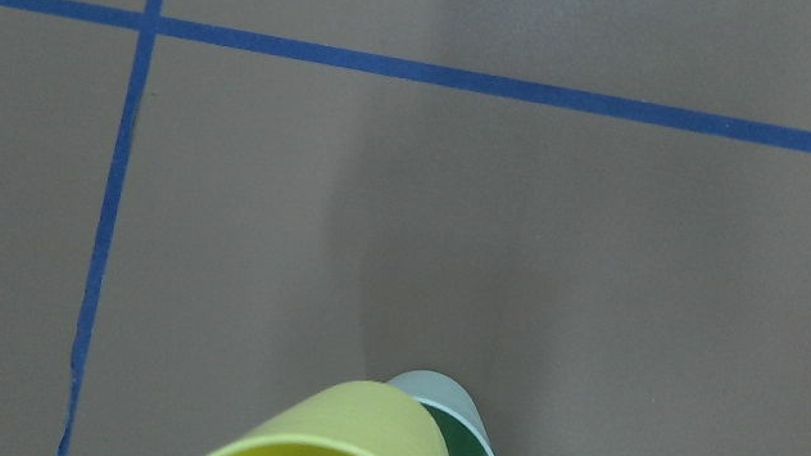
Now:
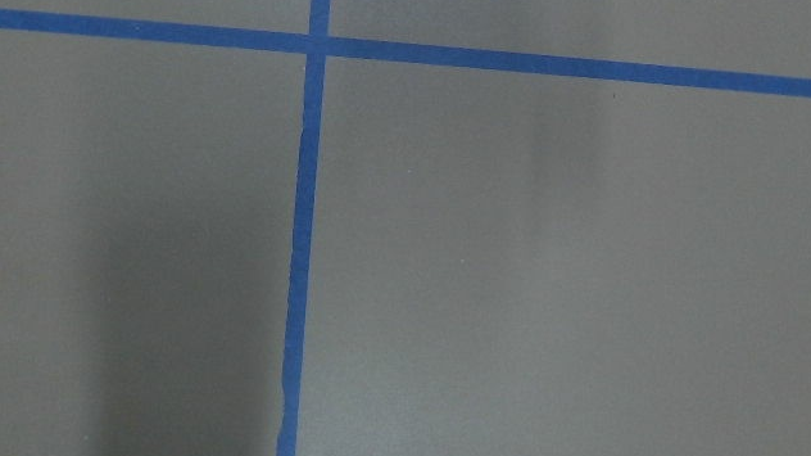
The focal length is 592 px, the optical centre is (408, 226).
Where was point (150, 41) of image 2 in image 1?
[738, 140]
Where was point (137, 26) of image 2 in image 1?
[726, 123]
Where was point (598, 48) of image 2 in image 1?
out of view
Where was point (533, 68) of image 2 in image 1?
out of view
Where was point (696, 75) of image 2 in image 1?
out of view
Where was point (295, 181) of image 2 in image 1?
out of view
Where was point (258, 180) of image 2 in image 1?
out of view
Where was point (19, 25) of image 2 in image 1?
[603, 109]
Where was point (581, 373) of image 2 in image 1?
out of view
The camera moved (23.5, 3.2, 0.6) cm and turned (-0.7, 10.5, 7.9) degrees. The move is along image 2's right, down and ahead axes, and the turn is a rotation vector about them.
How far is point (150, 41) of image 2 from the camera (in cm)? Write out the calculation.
In image 1: (738, 140)
Lens distortion: small
Without the rotation = (738, 140) rotated by (0.7, -10.5, -7.9) degrees = (595, 105)
Parallax in x = 595 - 150 = 445 px
Pixels from centre = 595 - 408 = 187 px
Depth = (focal length · move right - pixels from centre · move ahead) / parallax = (592 · 23.5 - 187 · 0.6) / 445 = (13912 - 112.2) / 445 = 13799.8 / 445 = 31.0 cm
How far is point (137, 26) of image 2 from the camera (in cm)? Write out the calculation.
In image 1: (726, 123)
Lens distortion: small
Without the rotation = (726, 123) rotated by (0.7, -10.5, -7.9) degrees = (582, 91)
Parallax in x = 582 - 137 = 445 px
Pixels from centre = 582 - 408 = 174 px
Depth = (focal length · move right - pixels from centre · move ahead) / parallax = (592 · 23.5 - 174 · 0.6) / 445 = (13912 - 104.4) / 445 = 13807.6 / 445 = 31.0 cm
